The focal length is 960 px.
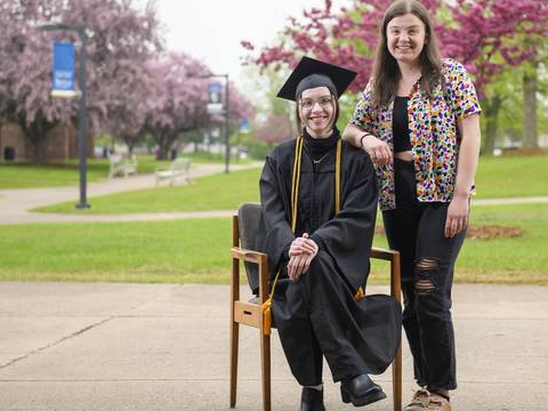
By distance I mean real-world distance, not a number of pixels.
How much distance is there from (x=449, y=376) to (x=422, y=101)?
1.29 m

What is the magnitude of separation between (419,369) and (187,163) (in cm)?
3001

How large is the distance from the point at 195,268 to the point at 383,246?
3302 mm

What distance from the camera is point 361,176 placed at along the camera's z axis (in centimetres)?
442

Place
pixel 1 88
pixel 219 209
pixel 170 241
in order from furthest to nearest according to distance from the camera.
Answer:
pixel 1 88 > pixel 219 209 > pixel 170 241

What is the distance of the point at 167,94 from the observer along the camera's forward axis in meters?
70.1

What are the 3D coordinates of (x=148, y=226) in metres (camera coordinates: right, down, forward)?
(-2.08, 0.35, 16.06)

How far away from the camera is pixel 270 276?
4.54 m

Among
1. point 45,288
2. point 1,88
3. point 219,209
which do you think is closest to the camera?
point 45,288

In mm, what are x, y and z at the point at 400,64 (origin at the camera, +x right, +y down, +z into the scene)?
(600, -671, 4566)

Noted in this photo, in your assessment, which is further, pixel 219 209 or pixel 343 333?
pixel 219 209

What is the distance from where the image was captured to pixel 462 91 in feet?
14.4

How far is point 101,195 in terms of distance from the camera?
1035 inches

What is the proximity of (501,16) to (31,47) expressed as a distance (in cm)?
3324

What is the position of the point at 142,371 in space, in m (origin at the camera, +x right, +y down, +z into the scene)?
(-0.75, 0.94, 5.50)

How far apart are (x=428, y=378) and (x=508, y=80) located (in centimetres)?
4008

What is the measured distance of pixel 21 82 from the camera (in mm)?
42062

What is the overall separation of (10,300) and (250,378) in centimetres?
352

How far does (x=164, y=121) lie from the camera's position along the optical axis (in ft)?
228

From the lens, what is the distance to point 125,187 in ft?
102

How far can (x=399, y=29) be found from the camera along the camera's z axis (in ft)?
14.6

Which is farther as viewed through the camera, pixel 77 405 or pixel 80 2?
pixel 80 2

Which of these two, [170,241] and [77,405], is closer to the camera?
[77,405]
